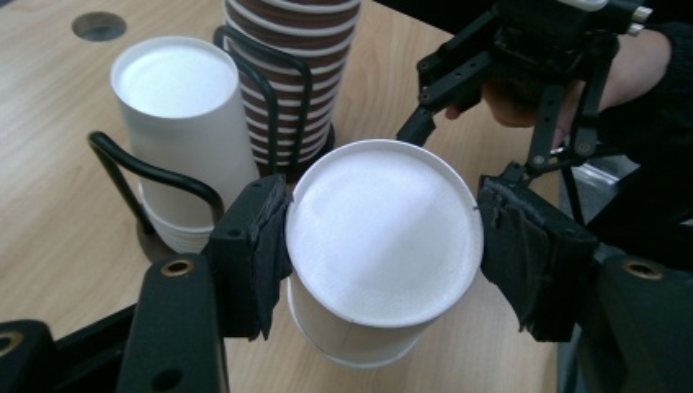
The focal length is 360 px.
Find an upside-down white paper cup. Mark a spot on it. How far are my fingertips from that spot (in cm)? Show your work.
Where the fingertips would meet: pixel (378, 216), depth ≈ 11.2 cm
Upside-down white paper cup: pixel (380, 244), depth ≈ 9.7 cm
Forward = object depth - fingertip depth = 9.7 - 11.2 = -1.5 cm
Right of the fingertips ≈ -0.1 cm
Down from the fingertips ≈ 0.7 cm
Straight-line distance = sqrt(forward^2 + right^2 + down^2) = sqrt((-1.5)^2 + (-0.1)^2 + 0.7^2) = 1.7 cm
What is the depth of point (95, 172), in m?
0.282
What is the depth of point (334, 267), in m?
0.093
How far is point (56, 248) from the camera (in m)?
0.246
